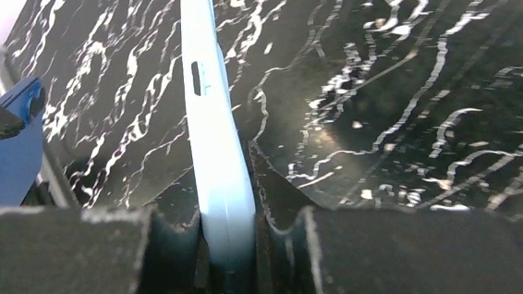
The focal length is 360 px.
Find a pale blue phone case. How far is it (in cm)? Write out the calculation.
Position in the image: (209, 115)
Edges: (191, 148), (239, 141)
Apparent size = √((239 - 191)² + (148 - 141)²) = 49 px
Physical size ≈ 1.2 cm
Depth = focal length · physical size / apparent size = 360 · 1.2 / 49 = 8.8 cm
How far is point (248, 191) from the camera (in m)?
0.081
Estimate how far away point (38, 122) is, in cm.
20.7
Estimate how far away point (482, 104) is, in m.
0.220
